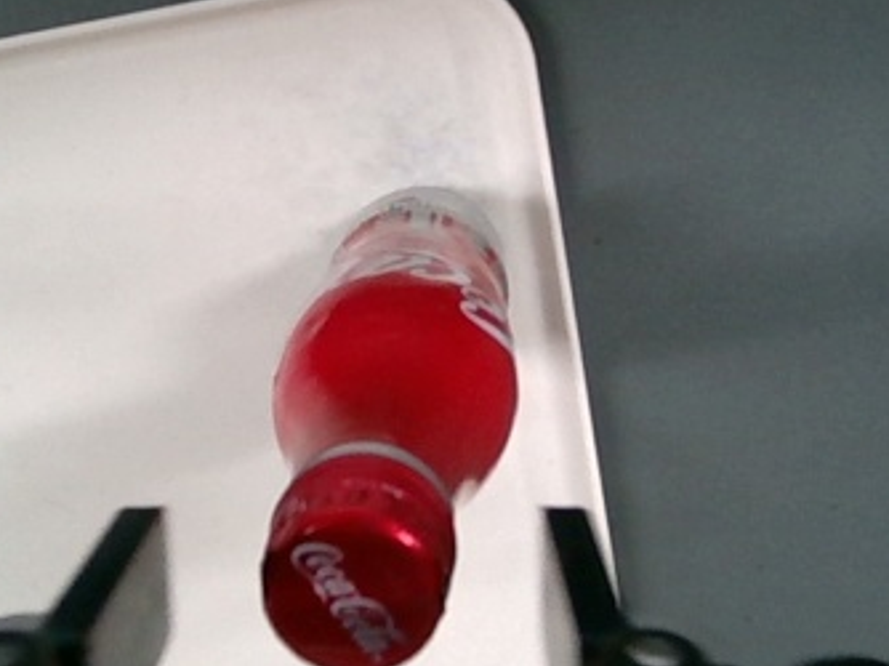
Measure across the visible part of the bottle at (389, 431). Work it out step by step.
Physical size ≈ 4.4 cm
Endpoints: (276, 388), (487, 468)
Size in the image = √((487 − 276)² + (468 − 388)²) = 226 px
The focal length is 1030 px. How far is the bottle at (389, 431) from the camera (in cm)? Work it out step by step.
Depth = focal length × physical size ÷ size in the image = 1030 × 4.4 ÷ 226 = 20.1 cm
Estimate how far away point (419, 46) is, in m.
0.307
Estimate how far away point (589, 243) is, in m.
0.317
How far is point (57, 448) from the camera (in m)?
0.334
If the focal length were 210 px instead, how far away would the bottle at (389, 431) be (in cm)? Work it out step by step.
Depth = focal length × physical size ÷ size in the image = 210 × 4.4 ÷ 226 = 4.1 cm
